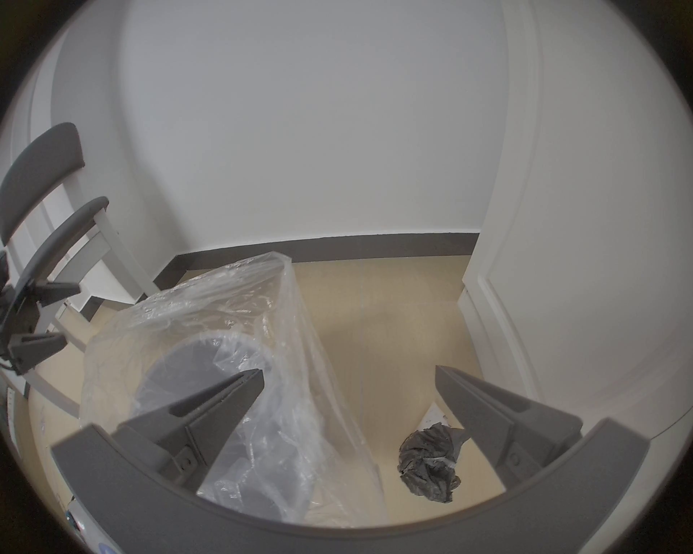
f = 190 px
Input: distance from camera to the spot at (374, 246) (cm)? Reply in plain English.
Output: It's 59.4 cm away.
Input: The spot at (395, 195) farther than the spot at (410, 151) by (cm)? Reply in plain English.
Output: The spot at (395, 195) is farther by 8.5 cm.
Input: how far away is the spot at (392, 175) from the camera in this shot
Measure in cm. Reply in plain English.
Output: It's 43.5 cm away.
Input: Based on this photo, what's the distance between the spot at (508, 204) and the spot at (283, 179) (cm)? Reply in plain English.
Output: Around 50.5 cm, point to point.
